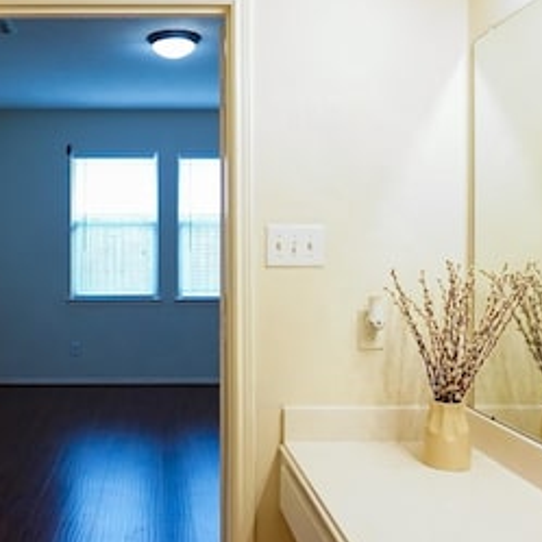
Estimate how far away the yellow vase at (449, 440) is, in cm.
148.3
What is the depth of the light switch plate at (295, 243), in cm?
168.6
